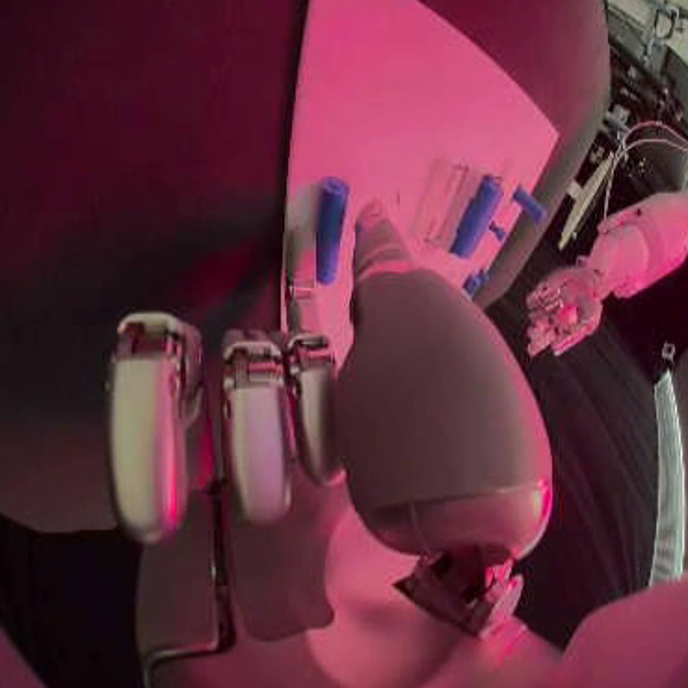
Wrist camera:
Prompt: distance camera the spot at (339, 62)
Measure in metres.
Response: Looks like 0.080 metres.

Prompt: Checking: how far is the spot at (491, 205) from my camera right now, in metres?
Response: Maybe 0.171 metres.

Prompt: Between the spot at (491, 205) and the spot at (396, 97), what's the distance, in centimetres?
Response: About 11.6 centimetres, straight-line.

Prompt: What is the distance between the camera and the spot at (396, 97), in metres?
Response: It's roughly 0.105 metres from the lens.

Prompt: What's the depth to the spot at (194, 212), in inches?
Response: Estimated at 3.5 inches.

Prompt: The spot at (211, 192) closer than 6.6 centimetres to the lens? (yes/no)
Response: no

